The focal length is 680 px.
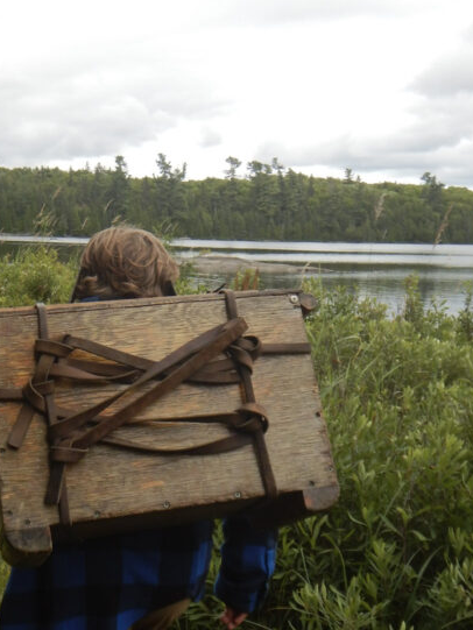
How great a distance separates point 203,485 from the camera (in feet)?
4.80

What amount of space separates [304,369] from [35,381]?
65cm

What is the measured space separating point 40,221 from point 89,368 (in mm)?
8116

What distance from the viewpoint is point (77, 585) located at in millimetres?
1545

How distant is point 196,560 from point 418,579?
0.90 meters

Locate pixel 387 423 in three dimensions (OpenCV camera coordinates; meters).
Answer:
(0.67, 0.49, 3.12)

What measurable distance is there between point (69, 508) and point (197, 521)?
46cm

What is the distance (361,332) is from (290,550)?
3.54 metres

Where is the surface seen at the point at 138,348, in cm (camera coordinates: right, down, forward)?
(-22, 8, 151)

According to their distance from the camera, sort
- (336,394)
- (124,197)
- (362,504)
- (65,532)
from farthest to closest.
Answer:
(124,197) > (336,394) > (362,504) > (65,532)

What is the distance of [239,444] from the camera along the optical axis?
1533mm

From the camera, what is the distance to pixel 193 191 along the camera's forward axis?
4986cm

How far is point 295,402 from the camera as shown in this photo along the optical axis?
5.37 feet

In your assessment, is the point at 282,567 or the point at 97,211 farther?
the point at 97,211

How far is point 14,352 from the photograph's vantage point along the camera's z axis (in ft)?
4.60

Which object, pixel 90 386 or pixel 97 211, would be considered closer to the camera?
pixel 90 386

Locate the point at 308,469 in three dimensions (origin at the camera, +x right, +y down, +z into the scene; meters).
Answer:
(0.16, 0.36, 1.59)

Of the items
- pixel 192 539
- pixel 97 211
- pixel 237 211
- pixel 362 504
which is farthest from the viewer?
pixel 237 211

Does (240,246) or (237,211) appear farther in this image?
(237,211)

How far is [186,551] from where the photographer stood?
5.61 feet

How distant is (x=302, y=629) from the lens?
2453 millimetres

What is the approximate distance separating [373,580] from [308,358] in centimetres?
95

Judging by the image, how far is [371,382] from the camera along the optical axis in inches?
188
